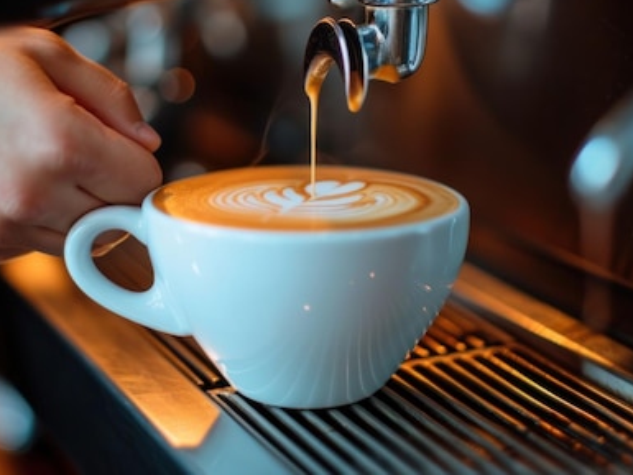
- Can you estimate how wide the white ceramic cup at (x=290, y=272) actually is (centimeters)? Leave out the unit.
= 7.6
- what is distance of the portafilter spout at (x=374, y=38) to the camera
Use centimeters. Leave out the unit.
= 56.9
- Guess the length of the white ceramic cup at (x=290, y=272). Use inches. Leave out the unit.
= 4.8
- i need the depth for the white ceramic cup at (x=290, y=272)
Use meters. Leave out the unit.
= 0.541
